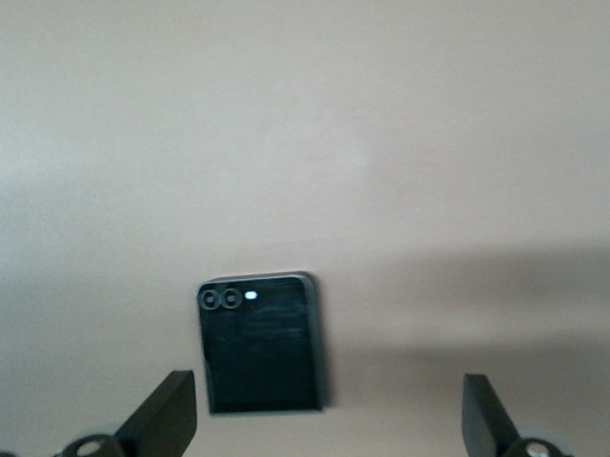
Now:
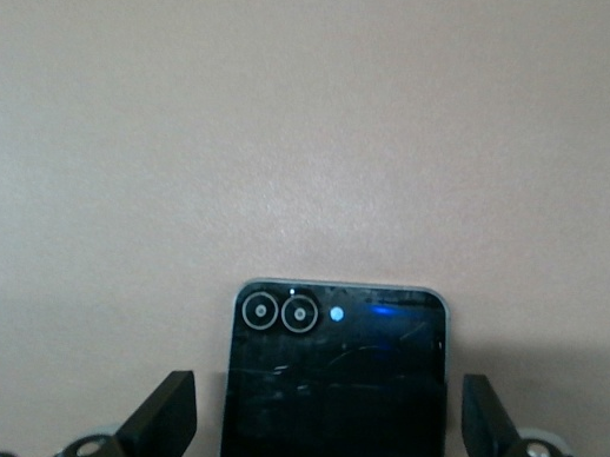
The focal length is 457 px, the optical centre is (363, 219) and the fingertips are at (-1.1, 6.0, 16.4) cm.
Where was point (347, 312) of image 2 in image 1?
[257, 293]
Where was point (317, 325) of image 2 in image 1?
[241, 303]
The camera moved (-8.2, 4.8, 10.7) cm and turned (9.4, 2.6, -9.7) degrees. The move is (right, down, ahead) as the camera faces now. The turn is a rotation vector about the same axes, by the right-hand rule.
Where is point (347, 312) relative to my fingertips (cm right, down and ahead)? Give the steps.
Same point in image 1: (257, 293)
Lens distortion: small
Corrected for the turn = (257, 293) rotated by (-9.4, -2.6, 9.7) degrees = (212, 352)
Parallax in x = 212 − 347 = -135 px
Pixels from centre = 212 − 363 = -151 px
Depth = (focal length × move right − pixels from centre × move ahead) ÷ parallax = (457 × (-8.2) − (-151) × 10.7) ÷ (-135) = (-3747.4 − (-1615.7)) ÷ (-135) = -2131.7 ÷ (-135) = 15.8 cm
Right of the camera = (x − centre x) × depth ÷ focal length = (347 − 363) × 15.8 ÷ 457 = -0.6 cm
Down from the camera = (y − centre y) × depth ÷ focal length = (312 − 219) × 15.8 ÷ 457 = 3.2 cm
From the fingertips = (right, down, depth) − fingertips = (-0.6, 3.2, 15.8) − (-1.1, 6.0, 16.4) = (0.5, -2.8, -0.6) cm
Is that point where the fingertips would close? no
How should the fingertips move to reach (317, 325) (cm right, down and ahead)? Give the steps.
Same point in image 1: (241, 303)
Lens distortion: small
Corrected for the turn = (241, 303) rotated by (-9.4, -2.6, 9.7) degrees = (193, 360)
Parallax in x = 193 − 317 = -124 px
Pixels from centre = 193 − 363 = -170 px
Depth = (focal length × move right − pixels from centre × move ahead) ÷ parallax = (457 × (-8.2) − (-170) × 10.7) ÷ (-124) = (-3747.4 − (-1819)) ÷ (-124) = -1928.4 ÷ (-124) = 15.6 cm
Right of the camera = (x − centre x) × depth ÷ focal length = (317 − 363) × 15.6 ÷ 457 = -1.6 cm
Down from the camera = (y − centre y) × depth ÷ focal length = (325 − 219) × 15.6 ÷ 457 = 3.6 cm
From the fingertips = (right, down, depth) − fingertips = (-1.6, 3.6, 15.6) − (-1.1, 6.0, 16.4) = (-0.5, -2.4, -0.8) cm
Is that point where the fingertips would close? no
